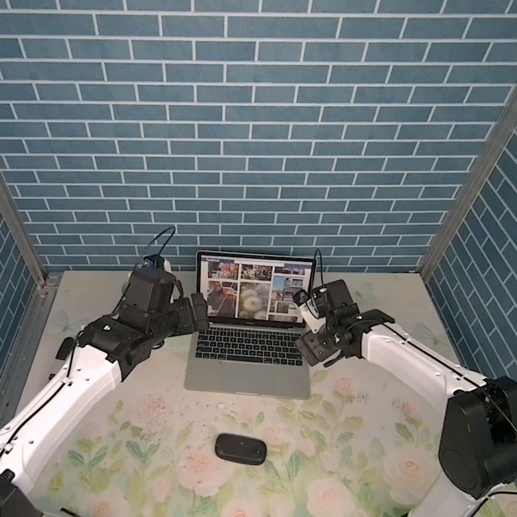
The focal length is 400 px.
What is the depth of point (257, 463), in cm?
85.8
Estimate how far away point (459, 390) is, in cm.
50.0
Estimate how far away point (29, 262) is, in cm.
120.7
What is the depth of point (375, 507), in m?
0.819
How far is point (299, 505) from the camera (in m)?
0.814
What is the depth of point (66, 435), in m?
0.480
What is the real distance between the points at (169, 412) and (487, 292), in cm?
82.7
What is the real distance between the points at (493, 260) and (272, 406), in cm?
63.7
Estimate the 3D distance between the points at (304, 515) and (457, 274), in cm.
77.4
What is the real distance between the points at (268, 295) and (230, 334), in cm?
14.3
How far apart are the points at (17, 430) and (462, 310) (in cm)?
110.7
